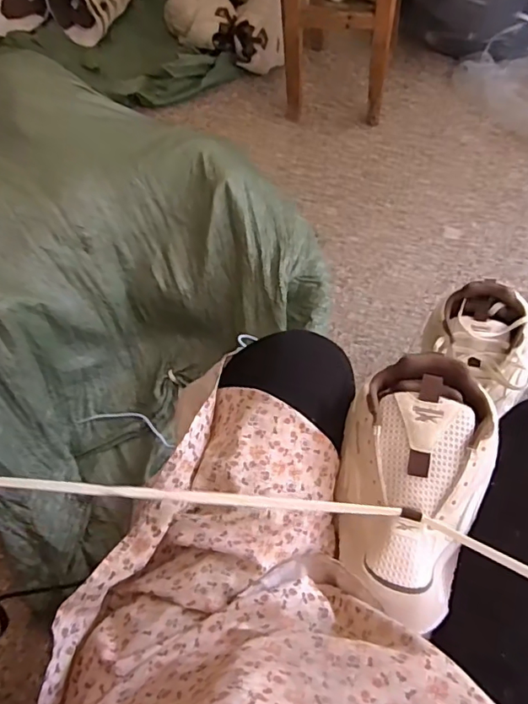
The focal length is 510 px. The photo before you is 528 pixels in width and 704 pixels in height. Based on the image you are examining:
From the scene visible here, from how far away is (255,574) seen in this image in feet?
1.203

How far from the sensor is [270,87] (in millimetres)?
1355

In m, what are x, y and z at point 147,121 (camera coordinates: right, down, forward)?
(-0.192, -0.378, 0.847)

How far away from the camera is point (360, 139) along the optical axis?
3.927ft

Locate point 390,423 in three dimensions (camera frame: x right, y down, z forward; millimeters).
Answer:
(100, 57, 400)

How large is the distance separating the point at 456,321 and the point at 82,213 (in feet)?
1.940

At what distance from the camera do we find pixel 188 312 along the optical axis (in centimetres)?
90.1

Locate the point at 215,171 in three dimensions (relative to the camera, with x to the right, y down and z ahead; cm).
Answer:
(-7.9, -29.3, 83.7)

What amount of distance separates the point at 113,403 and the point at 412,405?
67.2cm

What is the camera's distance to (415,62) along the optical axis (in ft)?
4.559

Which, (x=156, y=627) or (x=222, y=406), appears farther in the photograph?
(x=222, y=406)

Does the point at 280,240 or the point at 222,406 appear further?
the point at 280,240

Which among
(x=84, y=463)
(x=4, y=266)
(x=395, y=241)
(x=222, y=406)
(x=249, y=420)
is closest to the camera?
(x=249, y=420)

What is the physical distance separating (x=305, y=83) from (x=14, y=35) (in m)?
0.806

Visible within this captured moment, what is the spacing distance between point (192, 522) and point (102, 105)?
72.9 centimetres

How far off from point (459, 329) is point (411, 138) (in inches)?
27.81

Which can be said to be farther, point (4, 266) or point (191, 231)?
point (191, 231)

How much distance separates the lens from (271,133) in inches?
48.80

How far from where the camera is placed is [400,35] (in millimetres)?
1388

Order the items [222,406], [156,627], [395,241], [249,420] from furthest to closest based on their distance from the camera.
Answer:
[395,241], [222,406], [249,420], [156,627]

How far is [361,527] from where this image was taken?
1.338 feet

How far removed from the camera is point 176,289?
88.5cm

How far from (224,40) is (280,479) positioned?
4.165ft
